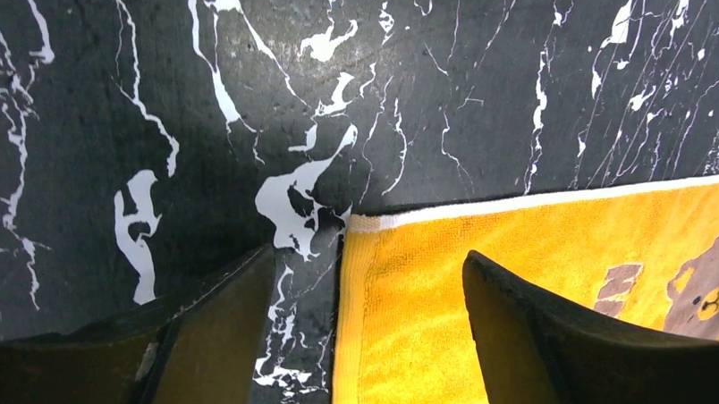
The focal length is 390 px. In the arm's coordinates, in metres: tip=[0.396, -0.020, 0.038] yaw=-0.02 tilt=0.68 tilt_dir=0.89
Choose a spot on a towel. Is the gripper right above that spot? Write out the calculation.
Towel: at (639, 249)
Where the gripper would land: (346, 237)
Offset right in the image ≈ 0.222 m
Offset up in the image ≈ -0.054 m
Image right, in the arm's axes = (cos(yaw), sin(yaw)) = (cos(-0.02), sin(-0.02)) = (1.000, -0.020)
Image up, in the arm's axes = (-sin(yaw), cos(yaw)) = (0.020, 1.000)
Move = offset right · image right + offset up · image up = 0.222 · (1.000, -0.020) + (-0.054) · (0.020, 1.000) = (0.221, -0.058) m
Goal = tip + move = (0.396, -0.020) + (0.221, -0.058) = (0.617, -0.078) m
Length of the move = √(0.221² + (-0.058)²) = 0.228 m
Lined up (within 0.02 m)? 0.228 ≥ 0.02, so no
